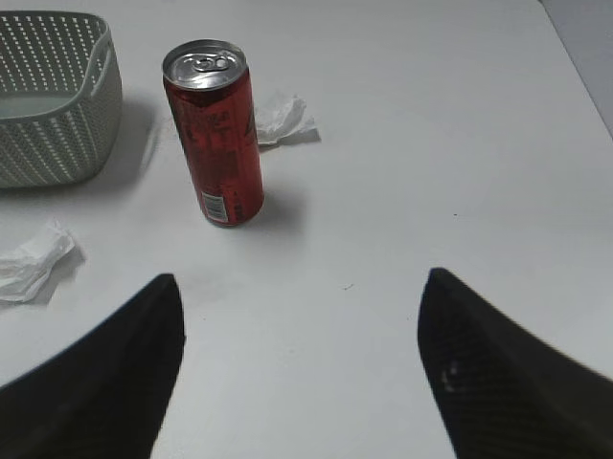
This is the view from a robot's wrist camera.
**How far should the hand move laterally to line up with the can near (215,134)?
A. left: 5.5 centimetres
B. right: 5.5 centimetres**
A

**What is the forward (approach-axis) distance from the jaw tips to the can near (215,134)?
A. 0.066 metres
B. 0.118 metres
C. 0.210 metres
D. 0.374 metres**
C

